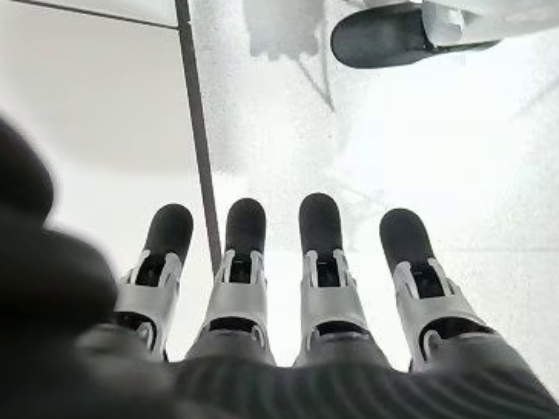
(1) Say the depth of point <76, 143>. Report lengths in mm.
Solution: about 306 mm
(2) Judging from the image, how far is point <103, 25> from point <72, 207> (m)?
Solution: about 0.145 m
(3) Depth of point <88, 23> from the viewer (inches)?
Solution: about 12.6 in
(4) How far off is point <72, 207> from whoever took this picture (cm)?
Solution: about 30.0 cm
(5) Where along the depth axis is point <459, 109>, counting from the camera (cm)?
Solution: about 52.8 cm
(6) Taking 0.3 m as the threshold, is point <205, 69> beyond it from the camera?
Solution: yes
